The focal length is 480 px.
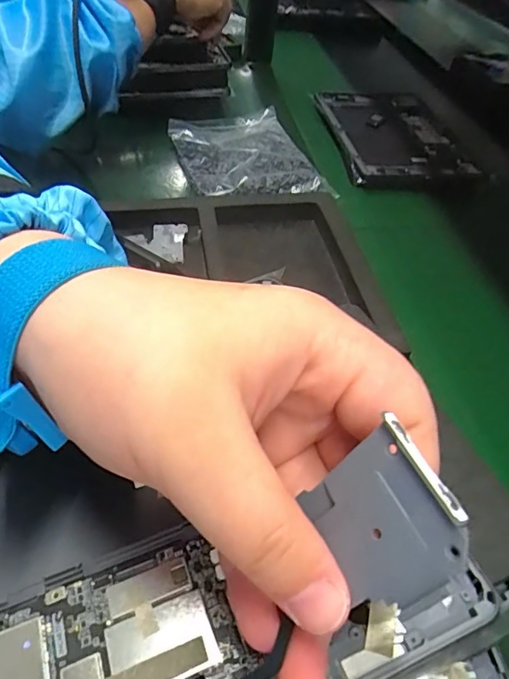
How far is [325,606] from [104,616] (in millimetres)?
76

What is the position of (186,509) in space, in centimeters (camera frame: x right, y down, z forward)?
(-1.5, 3.8, 10.7)

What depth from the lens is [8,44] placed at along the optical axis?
15.91 inches

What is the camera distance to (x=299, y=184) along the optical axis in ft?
1.672

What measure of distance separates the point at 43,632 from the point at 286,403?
99mm

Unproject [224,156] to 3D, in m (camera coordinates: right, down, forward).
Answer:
(-0.035, -0.213, 0.560)

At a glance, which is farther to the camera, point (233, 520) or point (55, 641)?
point (55, 641)

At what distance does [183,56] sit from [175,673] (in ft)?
2.244

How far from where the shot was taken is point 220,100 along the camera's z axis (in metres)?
0.668

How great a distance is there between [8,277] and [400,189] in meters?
0.521

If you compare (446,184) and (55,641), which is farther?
(446,184)

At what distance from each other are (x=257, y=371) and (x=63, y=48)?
1.454ft

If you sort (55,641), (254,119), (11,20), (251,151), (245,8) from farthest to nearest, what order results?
1. (245,8)
2. (254,119)
3. (251,151)
4. (11,20)
5. (55,641)

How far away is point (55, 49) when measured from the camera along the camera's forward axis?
42.5 centimetres

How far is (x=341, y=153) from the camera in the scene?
59.7 cm

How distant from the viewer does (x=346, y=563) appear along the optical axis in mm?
109

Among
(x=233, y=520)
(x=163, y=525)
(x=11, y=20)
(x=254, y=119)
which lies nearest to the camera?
(x=233, y=520)

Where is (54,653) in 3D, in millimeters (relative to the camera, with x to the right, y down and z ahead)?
(-57, 90, 138)

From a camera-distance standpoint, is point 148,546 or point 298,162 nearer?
point 148,546

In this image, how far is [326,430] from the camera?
13.9 cm

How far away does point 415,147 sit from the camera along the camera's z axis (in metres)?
0.596

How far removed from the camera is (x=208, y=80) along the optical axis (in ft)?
2.136

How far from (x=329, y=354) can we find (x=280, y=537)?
4.3 cm
